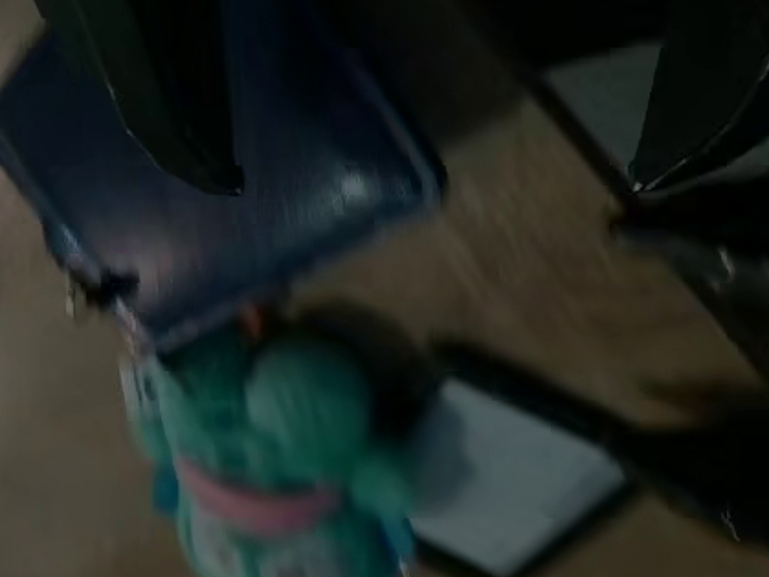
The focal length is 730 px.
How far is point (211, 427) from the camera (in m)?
0.197
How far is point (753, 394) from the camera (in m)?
0.159
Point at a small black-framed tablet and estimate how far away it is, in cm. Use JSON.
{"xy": [518, 478], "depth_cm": 20.5}
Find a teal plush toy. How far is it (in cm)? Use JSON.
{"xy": [278, 484], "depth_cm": 19.4}
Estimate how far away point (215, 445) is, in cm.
19.8
